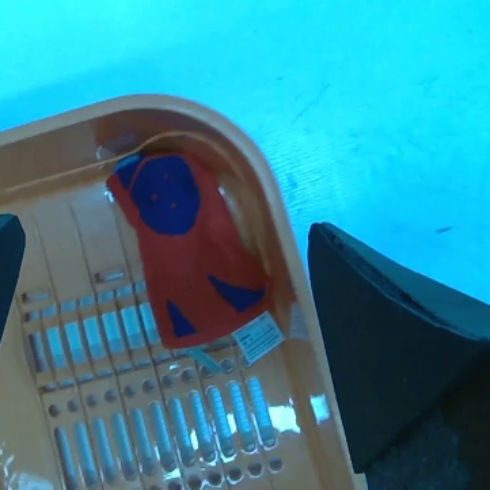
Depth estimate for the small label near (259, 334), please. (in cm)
36.0 centimeters
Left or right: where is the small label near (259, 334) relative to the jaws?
Right
